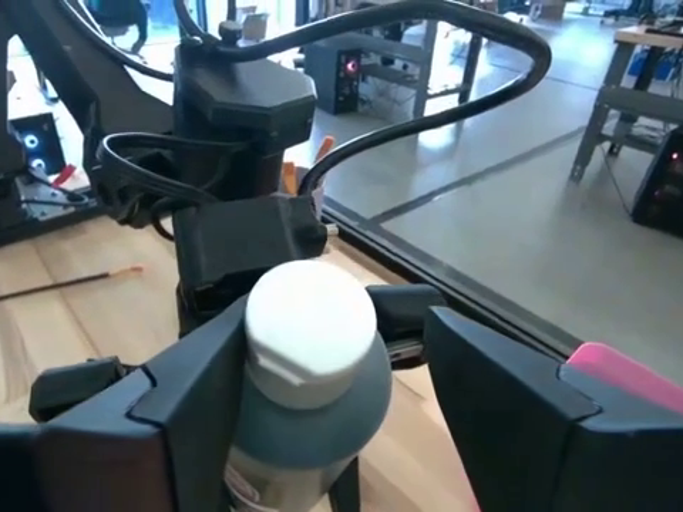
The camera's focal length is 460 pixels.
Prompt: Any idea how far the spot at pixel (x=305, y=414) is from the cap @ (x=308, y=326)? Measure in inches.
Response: 1 in

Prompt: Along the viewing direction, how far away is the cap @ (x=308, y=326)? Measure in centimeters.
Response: 9 cm

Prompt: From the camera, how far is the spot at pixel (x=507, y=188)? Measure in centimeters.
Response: 275 cm

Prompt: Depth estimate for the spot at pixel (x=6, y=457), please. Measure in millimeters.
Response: 32 mm

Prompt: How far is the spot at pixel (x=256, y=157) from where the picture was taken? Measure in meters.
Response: 0.22 m

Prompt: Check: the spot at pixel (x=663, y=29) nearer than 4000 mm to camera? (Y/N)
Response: Y

